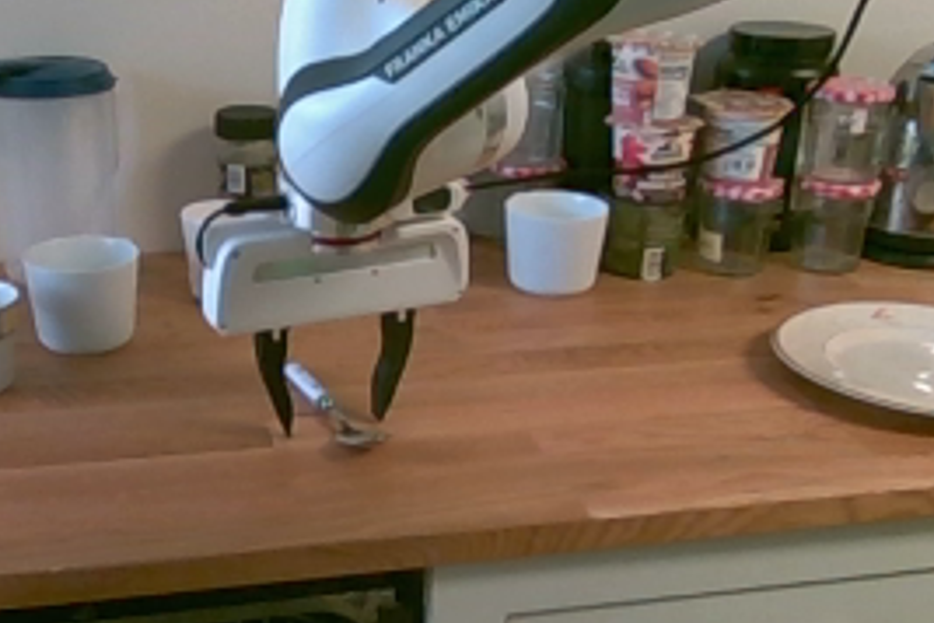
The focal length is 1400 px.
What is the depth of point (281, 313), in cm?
101.5
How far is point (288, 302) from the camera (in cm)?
101.3
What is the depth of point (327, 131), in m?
0.814
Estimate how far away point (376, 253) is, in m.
1.020
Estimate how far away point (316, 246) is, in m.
0.994
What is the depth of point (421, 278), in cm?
103.9
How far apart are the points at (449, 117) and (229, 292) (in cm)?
26.6
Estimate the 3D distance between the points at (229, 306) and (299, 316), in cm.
5.5
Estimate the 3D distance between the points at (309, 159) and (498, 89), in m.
0.124
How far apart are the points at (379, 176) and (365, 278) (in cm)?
21.4
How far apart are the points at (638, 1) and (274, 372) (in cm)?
42.2
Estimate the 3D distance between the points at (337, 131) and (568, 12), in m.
0.155
